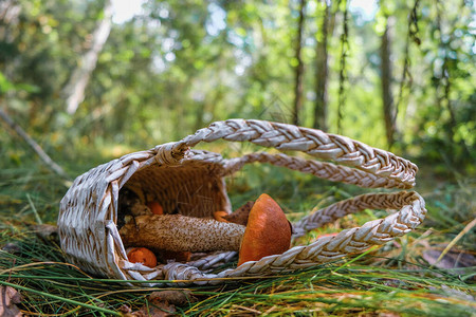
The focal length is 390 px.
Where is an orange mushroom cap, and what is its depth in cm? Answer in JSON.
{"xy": [264, 231], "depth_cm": 39.6}
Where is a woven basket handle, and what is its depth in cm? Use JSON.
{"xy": [309, 147], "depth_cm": 40.0}
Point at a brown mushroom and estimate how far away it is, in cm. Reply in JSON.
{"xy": [215, 231], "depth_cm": 44.7}
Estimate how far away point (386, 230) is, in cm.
36.8
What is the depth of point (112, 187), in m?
0.389
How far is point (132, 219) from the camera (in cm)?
46.5
